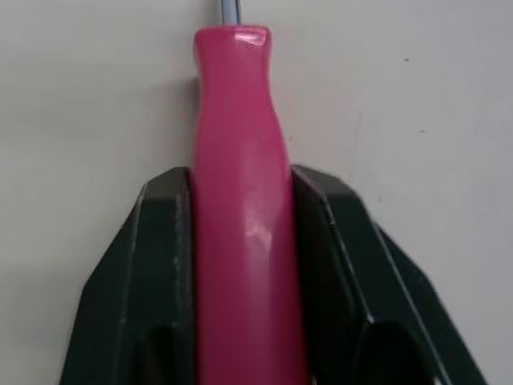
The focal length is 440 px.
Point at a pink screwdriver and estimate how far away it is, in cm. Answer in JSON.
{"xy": [255, 379], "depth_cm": 6.8}
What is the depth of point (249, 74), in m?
0.10
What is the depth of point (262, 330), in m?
0.07
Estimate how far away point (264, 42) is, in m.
0.10
